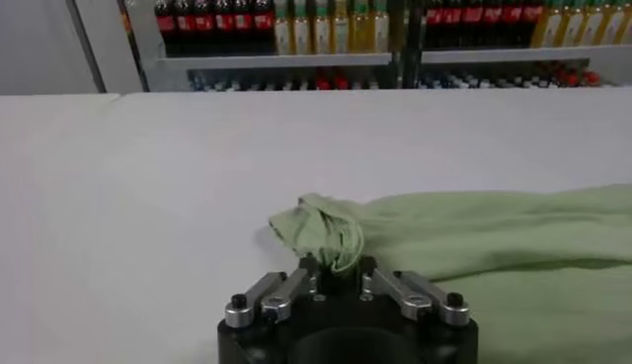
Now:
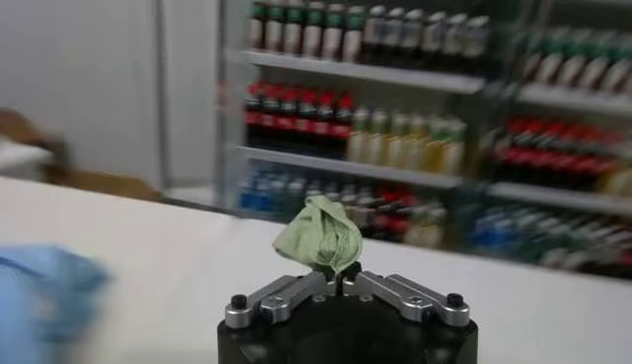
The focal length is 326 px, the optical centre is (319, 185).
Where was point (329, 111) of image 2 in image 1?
[246, 1]
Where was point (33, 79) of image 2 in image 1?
out of view
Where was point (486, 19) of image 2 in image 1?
out of view
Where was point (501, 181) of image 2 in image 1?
[435, 47]
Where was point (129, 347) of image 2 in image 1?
out of view
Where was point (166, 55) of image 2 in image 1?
out of view
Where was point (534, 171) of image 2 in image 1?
[469, 31]
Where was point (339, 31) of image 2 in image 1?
out of view
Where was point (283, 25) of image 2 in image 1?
out of view
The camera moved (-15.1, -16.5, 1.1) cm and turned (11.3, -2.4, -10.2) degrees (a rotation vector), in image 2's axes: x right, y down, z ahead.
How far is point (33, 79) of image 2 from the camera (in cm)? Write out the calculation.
Match in image 1: out of view, so can't triangulate
Estimated depth ≈ 192.8 cm
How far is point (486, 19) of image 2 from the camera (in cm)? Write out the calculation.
Match in image 1: out of view, so can't triangulate
Estimated depth ≈ 116.1 cm
